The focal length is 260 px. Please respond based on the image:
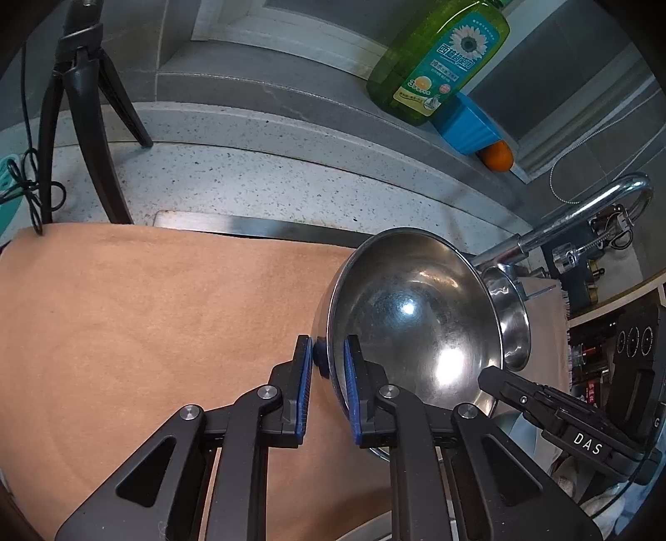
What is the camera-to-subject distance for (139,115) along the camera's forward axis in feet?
0.558

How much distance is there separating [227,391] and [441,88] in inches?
13.95

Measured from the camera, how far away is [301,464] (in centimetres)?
13.5

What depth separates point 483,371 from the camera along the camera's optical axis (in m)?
0.142

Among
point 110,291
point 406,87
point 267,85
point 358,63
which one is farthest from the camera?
point 358,63

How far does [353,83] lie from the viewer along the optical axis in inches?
10.33

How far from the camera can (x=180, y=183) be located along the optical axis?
0.682 ft

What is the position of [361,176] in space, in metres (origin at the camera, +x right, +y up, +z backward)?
(0.044, 0.133, -0.320)

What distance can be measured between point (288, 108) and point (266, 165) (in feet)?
0.224

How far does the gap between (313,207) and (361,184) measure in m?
0.088

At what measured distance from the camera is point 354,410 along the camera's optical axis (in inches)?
2.81

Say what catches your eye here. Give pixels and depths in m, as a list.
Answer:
- tan cloth (146, 333): 0.126 m
- big bowl (416, 316): 0.169 m

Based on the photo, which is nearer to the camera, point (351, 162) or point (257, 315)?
point (257, 315)

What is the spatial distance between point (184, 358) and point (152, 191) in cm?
16.4

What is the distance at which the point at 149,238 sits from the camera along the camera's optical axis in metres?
0.145

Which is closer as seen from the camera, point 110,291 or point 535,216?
point 110,291

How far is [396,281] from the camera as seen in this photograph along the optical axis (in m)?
0.166

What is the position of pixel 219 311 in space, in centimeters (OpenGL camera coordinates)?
(-7.0, -2.2, -15.3)
